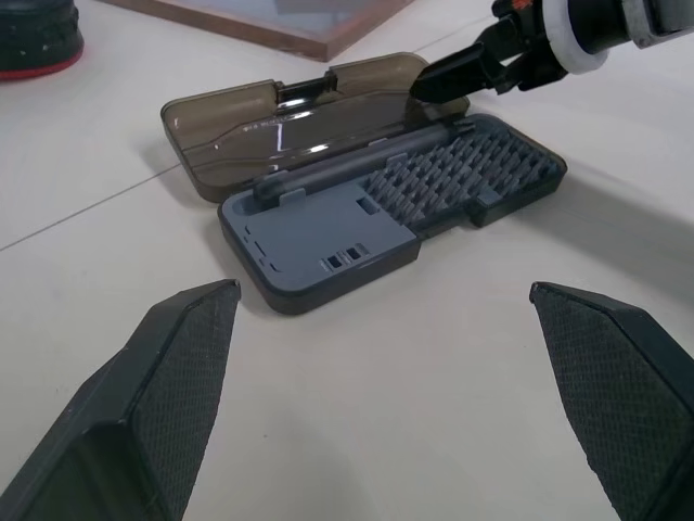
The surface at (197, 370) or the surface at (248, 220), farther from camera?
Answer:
the surface at (248, 220)
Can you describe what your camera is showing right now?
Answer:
An open grey case with a see-through brownish lid lies on a pale surface, with a panel on one side and rows of slots on the other. My two dark, textured fingers are in the foreground, and another dark gripper reaches in from the upper right. A wood-framed object and a dark item with a red rim are partly visible at the back.
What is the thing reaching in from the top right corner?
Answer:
Another robot gripper, mostly black
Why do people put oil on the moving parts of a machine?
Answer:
Oil reduces friction, so the parts move smoothly and wear out more slowly.
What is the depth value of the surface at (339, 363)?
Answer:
18.0 cm
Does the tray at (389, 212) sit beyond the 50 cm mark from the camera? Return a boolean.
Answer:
false
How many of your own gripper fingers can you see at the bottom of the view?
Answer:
Two
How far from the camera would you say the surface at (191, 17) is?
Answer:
42.3 cm
